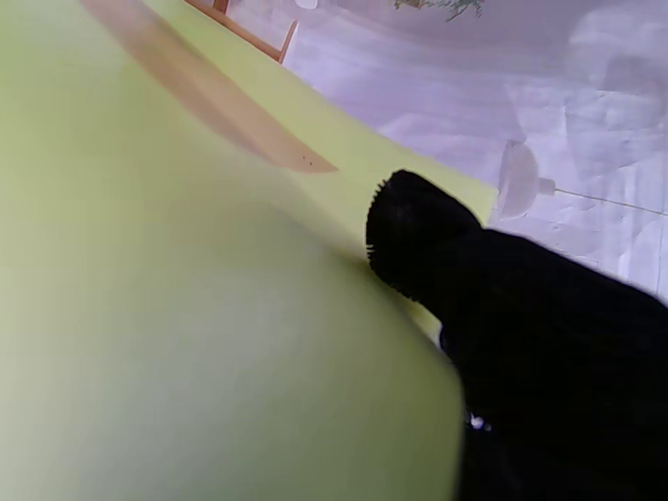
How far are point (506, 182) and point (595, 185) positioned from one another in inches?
5.99

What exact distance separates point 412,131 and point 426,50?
18.6cm

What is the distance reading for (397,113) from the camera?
0.689 metres

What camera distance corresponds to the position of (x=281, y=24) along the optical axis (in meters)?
0.690

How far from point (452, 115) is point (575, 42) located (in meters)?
0.292

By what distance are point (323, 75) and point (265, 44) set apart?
0.114 metres

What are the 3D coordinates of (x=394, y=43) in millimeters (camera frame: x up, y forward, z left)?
(399, 734, -118)

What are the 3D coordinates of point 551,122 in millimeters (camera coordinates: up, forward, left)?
(227, 668, -384)

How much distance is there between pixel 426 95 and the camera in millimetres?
699

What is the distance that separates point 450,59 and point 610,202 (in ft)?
1.260

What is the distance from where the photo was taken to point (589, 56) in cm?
70.9

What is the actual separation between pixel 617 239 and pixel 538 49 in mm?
386

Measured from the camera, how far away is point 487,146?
659 mm

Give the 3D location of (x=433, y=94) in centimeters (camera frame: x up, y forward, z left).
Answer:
(28.7, 69.9, -18.4)

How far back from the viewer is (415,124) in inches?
26.76

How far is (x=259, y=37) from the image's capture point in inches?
26.72

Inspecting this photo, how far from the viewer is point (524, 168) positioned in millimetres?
644

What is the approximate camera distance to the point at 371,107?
27.37 inches
